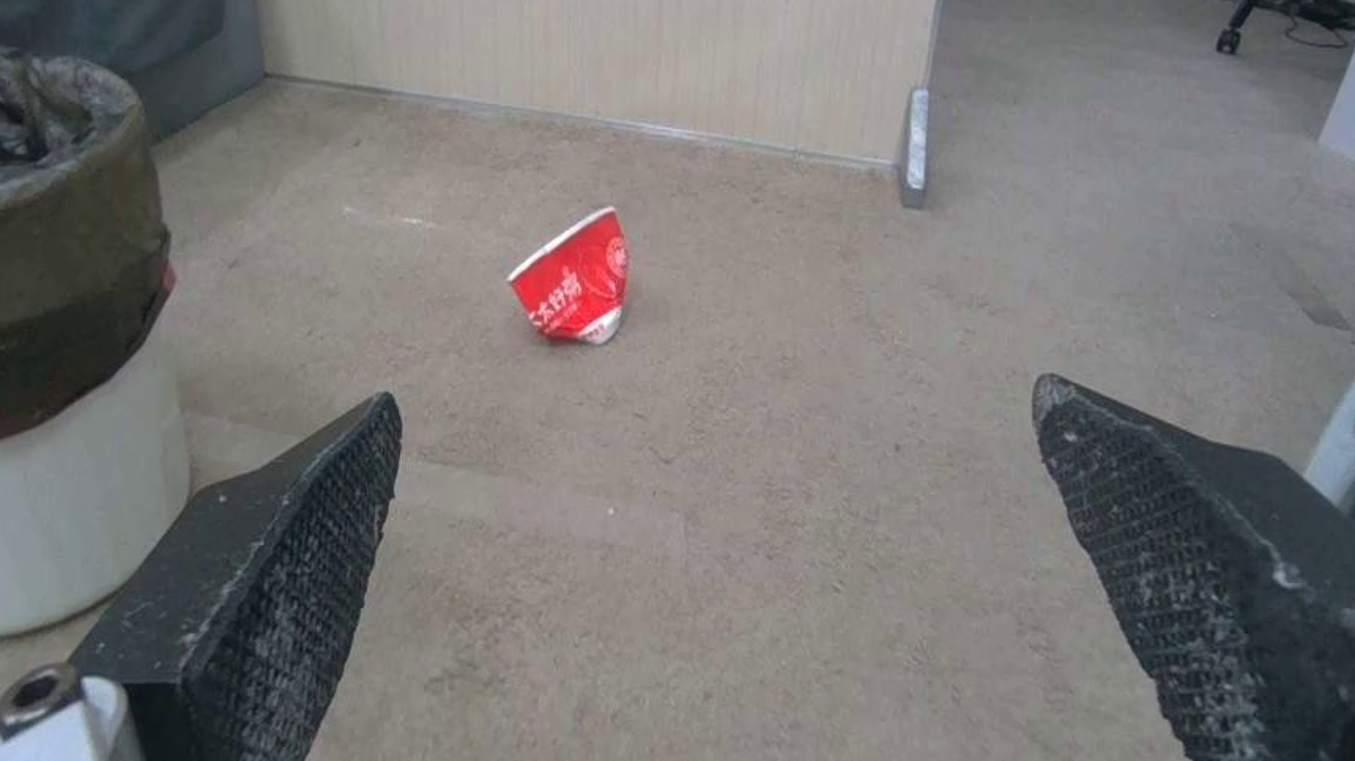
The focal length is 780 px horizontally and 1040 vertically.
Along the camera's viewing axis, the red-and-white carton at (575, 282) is 891 mm out.
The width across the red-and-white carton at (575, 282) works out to 140 mm.
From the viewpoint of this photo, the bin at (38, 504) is 524 mm away.
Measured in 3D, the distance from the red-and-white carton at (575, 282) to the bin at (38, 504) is 515 mm.
